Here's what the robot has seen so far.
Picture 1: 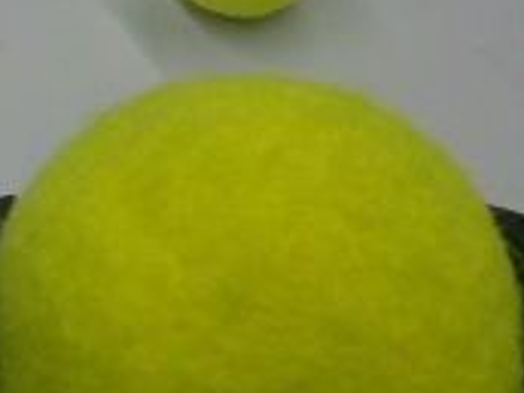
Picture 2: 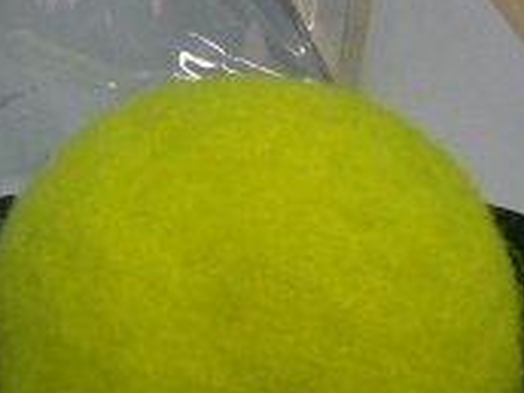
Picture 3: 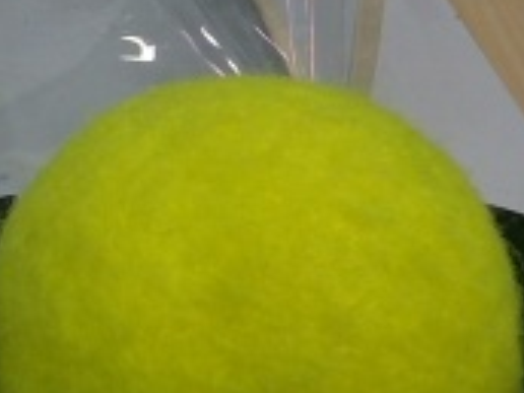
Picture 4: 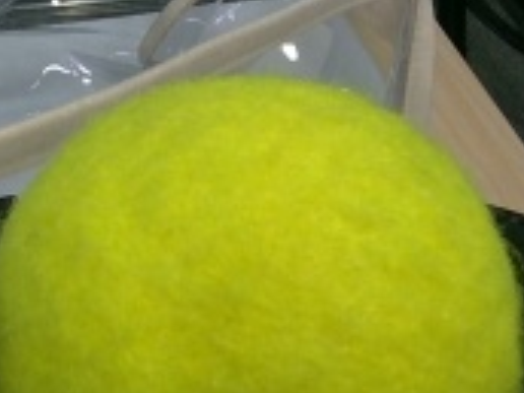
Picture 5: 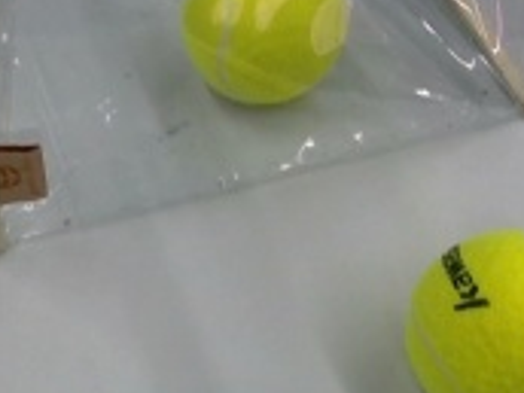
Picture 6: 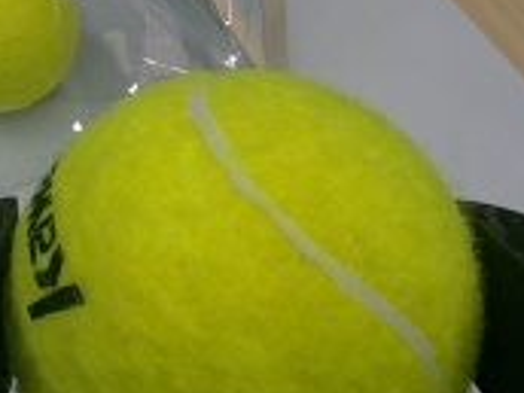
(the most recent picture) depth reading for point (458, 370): 8.1 centimeters
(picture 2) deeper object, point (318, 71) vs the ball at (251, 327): point (318, 71)
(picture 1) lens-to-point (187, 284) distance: 6.3 centimeters
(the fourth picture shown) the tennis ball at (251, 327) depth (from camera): 6.1 centimeters
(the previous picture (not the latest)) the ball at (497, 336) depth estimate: 19.3 centimeters
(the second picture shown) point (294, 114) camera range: 7.4 centimeters
